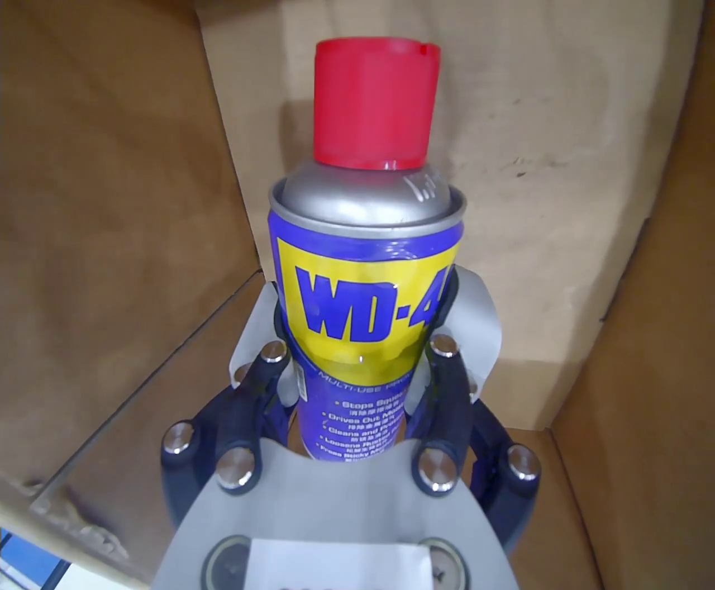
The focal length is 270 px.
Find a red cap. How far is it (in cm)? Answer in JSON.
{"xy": [376, 86], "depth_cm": 6.0}
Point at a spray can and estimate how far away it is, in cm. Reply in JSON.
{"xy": [366, 226], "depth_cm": 6.6}
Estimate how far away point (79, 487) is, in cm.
7.6
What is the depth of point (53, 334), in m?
0.07
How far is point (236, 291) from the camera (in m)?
0.16
